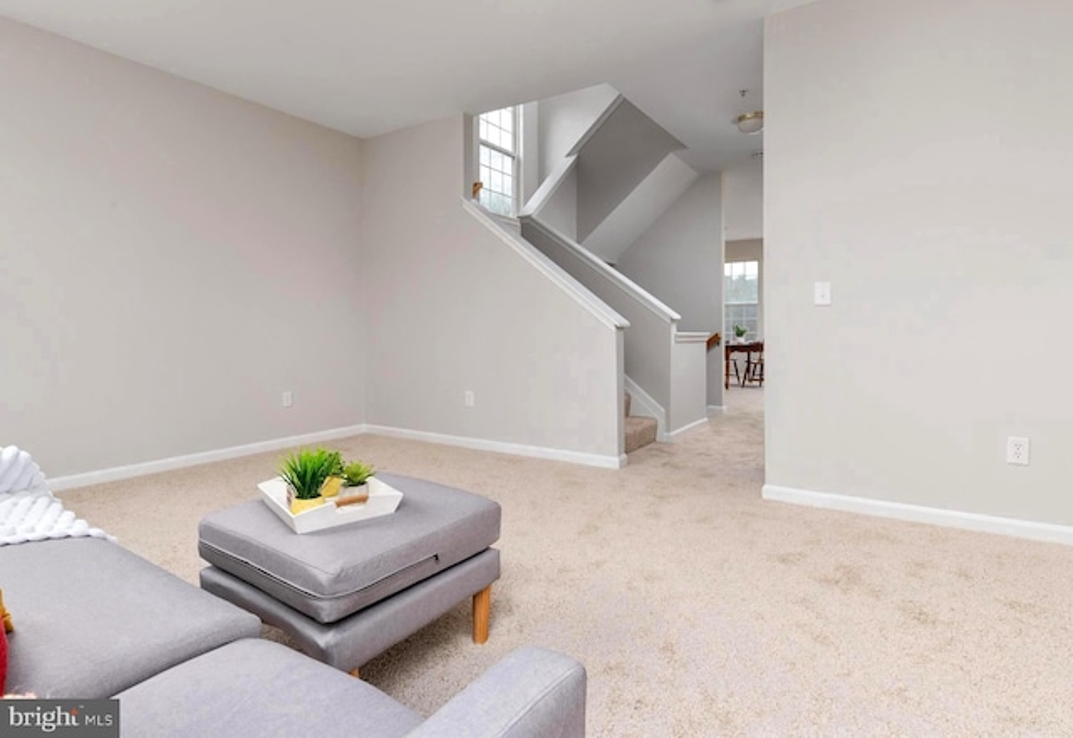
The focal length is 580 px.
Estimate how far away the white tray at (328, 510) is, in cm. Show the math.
Opposite edges: (260, 497), (403, 497)
True span ~ 35.6 cm
Span in pixels = 403 - 260 = 143 px
Distance = focal length * true span / span in pixels = 580 * 35.6 / 143 = 144.4 cm
